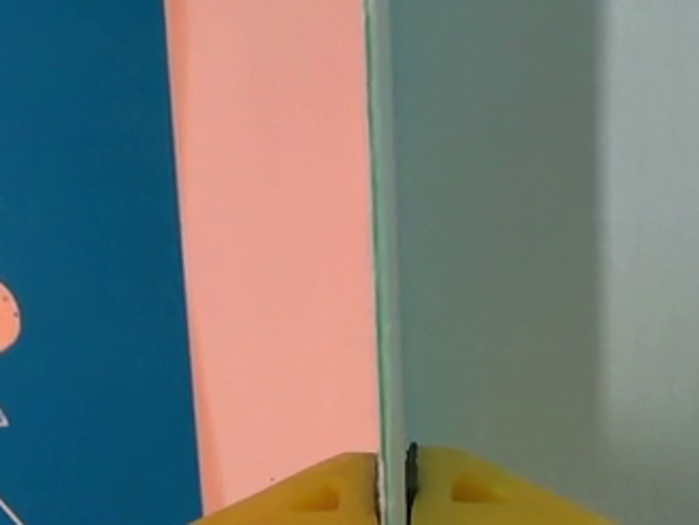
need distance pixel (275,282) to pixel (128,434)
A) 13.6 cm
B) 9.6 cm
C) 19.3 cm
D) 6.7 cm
B
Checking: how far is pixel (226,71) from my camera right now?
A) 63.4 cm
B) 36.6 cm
B
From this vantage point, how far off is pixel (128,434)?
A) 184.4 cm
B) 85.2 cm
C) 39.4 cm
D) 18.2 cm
C
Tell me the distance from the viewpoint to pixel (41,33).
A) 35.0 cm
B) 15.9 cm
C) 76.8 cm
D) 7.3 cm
A
